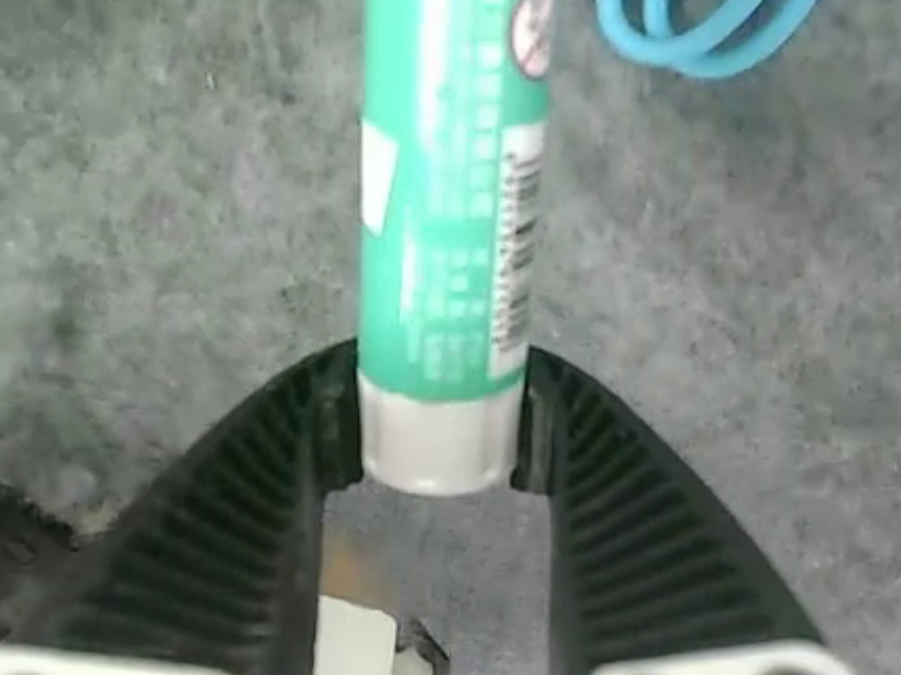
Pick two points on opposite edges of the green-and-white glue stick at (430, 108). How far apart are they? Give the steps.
Physical size ~ 2.0 cm
Endpoints: (365, 107), (549, 110)
Apparent size = sqrt((549 - 365)**2 + (110 - 107)**2) = 184 px
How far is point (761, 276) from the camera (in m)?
0.234
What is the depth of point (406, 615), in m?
0.263
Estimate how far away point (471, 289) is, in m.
0.105
